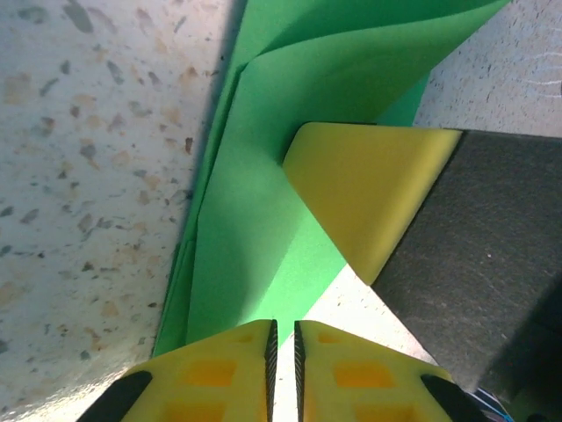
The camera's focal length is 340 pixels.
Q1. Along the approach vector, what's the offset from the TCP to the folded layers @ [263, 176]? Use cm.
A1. Around 1.8 centimeters

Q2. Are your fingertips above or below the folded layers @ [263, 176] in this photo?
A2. Below

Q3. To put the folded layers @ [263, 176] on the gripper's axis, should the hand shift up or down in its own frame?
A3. Up

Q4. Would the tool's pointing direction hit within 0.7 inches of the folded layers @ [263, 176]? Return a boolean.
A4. False

